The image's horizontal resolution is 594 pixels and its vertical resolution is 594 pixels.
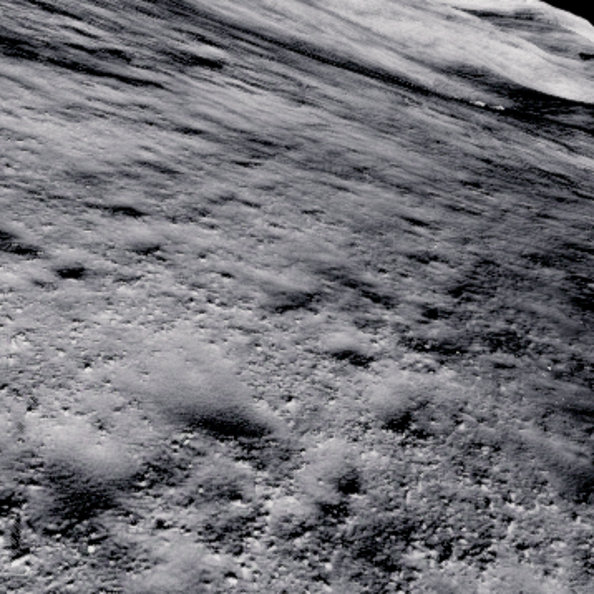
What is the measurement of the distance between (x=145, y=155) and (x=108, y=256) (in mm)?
3730

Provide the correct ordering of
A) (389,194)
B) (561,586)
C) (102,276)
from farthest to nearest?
(389,194) → (102,276) → (561,586)

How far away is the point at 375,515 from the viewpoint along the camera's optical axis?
19.1 feet

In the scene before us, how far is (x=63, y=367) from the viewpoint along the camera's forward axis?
5.46 m

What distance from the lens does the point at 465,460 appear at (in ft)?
22.7

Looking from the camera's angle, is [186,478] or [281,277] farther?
[281,277]

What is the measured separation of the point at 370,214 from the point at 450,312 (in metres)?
3.24

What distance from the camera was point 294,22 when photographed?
70.1 meters

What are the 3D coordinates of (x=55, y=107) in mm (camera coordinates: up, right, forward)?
(3958, -5005, 10063)

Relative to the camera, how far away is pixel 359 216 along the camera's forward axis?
1167cm

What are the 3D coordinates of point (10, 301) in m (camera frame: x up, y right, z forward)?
(-0.05, -3.34, 5.79)

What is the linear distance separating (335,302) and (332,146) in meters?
8.05

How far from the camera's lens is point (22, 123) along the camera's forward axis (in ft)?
29.7

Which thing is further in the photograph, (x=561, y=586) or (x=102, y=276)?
(x=102, y=276)

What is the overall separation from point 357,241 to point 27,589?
8080 millimetres

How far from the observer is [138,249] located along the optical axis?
7500mm

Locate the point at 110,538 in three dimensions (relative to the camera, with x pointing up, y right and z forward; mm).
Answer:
(-1998, -1577, 4479)

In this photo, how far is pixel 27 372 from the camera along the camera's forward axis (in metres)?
5.23

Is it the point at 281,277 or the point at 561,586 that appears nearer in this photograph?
the point at 561,586

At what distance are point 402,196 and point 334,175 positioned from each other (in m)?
1.85

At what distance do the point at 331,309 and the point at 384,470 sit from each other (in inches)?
104

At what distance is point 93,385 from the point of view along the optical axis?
546cm

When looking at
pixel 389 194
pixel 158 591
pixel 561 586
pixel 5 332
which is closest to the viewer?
pixel 158 591
